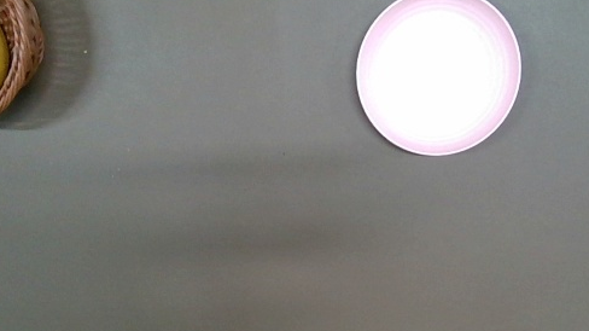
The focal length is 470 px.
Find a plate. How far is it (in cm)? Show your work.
Location: (439, 61)
Edge pixels: (358, 91), (518, 51)
Size in the image = √((518 - 358)² + (91 - 51)²) = 165 px
Actual size ≈ 19.9 cm
Depth = focal length · actual size / size in the image = 470 · 19.9 / 165 = 56.7 cm
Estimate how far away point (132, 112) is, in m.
0.621
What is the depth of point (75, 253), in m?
0.675
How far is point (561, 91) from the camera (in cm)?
58.1
